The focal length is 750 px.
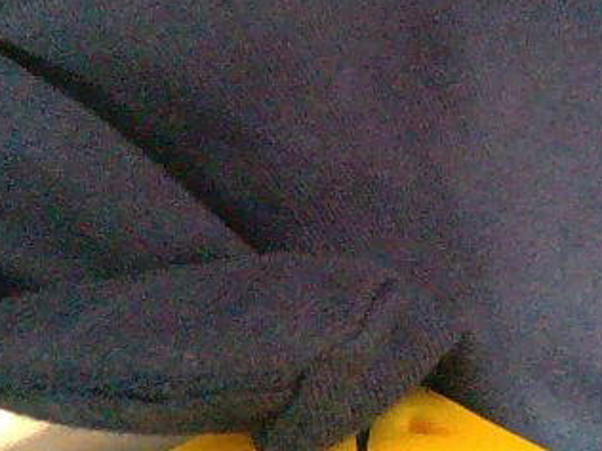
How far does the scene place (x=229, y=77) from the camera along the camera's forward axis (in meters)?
0.096

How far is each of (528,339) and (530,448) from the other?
0.042 m

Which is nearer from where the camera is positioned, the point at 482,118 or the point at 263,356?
the point at 263,356

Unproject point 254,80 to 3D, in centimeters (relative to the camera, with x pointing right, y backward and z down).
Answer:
(-0.6, -9.7, -1.9)

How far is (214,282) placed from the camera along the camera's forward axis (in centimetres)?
9.1

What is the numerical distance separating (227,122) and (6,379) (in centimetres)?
4.0

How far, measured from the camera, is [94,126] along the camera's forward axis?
9.4 cm

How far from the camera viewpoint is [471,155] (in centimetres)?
10.7

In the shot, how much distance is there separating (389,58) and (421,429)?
0.048 metres

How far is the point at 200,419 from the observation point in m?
0.085

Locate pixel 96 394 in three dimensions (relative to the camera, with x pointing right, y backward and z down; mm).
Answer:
(-22, -85, 18)

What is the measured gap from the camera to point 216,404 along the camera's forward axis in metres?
0.083

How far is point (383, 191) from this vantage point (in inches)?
4.12

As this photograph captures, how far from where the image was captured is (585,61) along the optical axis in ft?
0.348

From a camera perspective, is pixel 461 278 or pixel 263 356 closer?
pixel 263 356

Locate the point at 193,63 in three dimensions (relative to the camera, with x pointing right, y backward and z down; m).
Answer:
(-0.014, -0.095, -0.021)

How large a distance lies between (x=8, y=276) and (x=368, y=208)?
47 mm

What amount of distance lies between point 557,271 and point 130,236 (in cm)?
6.4

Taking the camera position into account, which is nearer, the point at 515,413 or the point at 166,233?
the point at 166,233

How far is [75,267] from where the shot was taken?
9.6 cm

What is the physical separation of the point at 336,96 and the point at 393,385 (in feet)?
0.125
